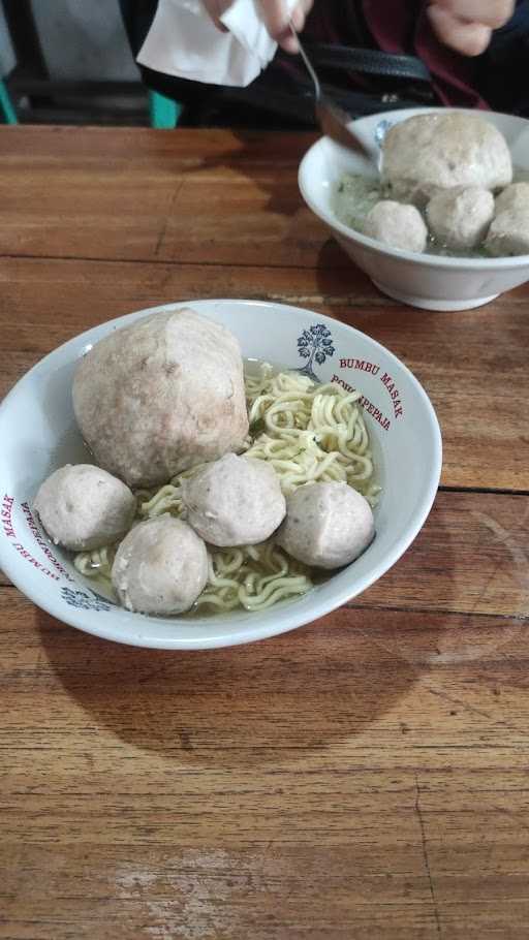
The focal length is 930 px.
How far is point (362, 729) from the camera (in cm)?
36.1
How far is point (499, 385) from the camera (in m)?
0.497
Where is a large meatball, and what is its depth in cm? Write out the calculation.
Pixel: (162, 397)
Opposite edges: (88, 444), (237, 345)
Size in the image = √((237 - 88)² + (444 - 345)²) = 179 px
Actual size ≈ 7.7 cm
Distance = focal length × actual size / size in the image = 930 × 7.7 / 179 = 40.0 cm
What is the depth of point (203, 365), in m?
0.398
